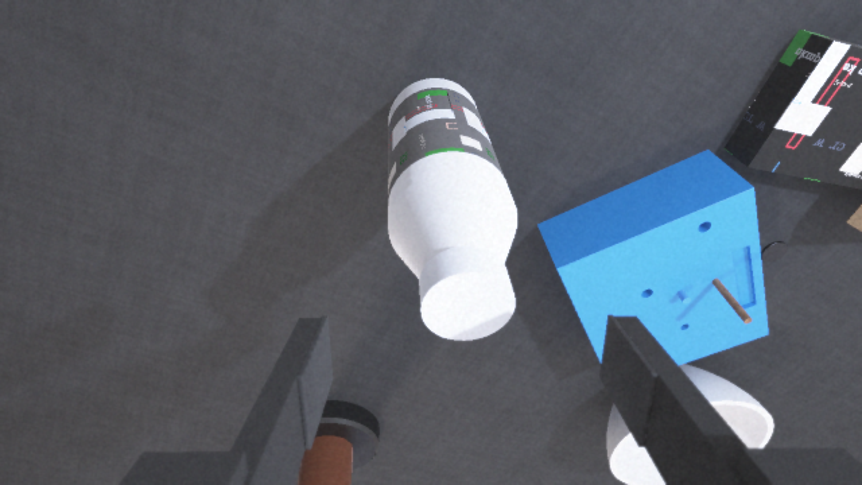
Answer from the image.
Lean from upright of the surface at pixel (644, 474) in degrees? 11
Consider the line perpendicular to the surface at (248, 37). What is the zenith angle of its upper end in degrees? 0
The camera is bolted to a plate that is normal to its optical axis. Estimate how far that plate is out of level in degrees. 37
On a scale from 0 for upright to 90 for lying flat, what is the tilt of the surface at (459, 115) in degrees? 0
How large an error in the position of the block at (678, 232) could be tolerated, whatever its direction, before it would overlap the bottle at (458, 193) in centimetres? 7
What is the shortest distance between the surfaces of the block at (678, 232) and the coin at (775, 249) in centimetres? 2
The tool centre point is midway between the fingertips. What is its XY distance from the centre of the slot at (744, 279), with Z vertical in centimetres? 22
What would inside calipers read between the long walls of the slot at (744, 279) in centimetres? 1
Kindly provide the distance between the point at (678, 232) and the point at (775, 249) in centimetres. 13
